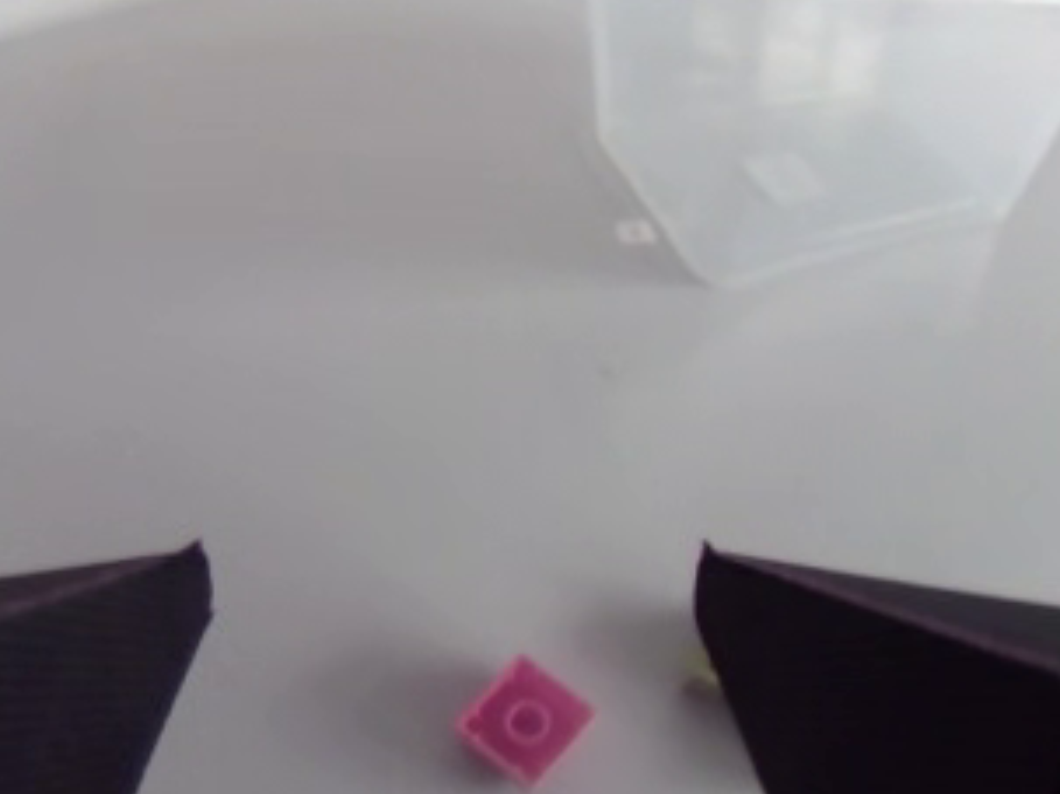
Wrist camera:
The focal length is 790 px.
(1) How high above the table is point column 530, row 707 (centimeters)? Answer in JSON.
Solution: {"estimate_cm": 2.1}
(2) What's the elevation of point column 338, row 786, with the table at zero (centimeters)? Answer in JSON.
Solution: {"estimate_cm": 0.0}
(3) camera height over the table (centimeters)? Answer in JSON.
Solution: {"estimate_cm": 26.4}
